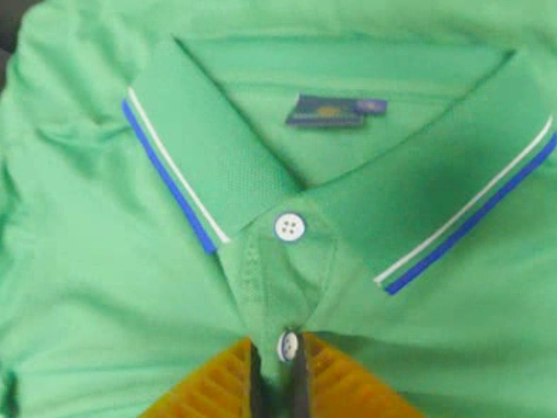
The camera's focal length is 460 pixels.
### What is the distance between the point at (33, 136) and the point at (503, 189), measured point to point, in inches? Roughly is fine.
Somewhere around 8 inches.

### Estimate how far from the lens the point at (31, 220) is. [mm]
206 millimetres, roughly.

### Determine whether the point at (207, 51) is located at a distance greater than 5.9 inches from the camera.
yes

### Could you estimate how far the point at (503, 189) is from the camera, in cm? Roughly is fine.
15 centimetres or so.

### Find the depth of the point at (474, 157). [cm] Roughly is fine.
That's 15 centimetres.

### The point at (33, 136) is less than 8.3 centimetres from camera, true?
no

